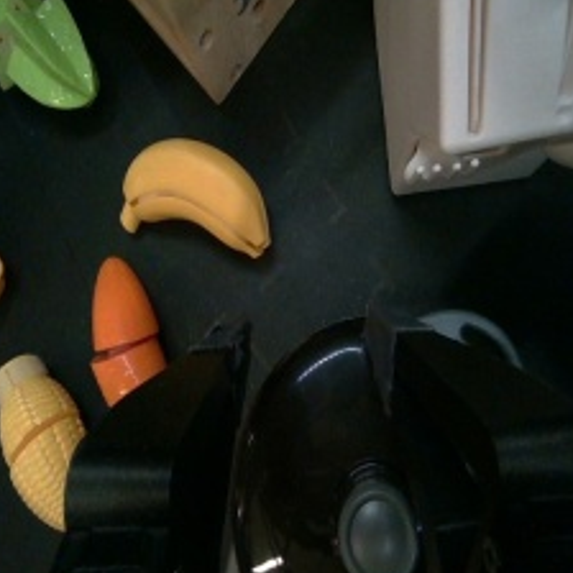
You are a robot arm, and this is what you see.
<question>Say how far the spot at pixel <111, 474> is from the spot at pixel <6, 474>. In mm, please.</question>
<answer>224</answer>
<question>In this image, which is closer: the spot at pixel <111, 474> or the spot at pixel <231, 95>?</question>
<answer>spot at pixel <111, 474></answer>
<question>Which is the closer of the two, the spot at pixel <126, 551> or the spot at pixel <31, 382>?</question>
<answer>spot at pixel <126, 551></answer>
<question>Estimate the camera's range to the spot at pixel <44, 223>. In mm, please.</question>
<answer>253</answer>
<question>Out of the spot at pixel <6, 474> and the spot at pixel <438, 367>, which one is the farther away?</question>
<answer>spot at pixel <6, 474></answer>
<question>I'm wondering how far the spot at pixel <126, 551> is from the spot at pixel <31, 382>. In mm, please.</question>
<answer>184</answer>
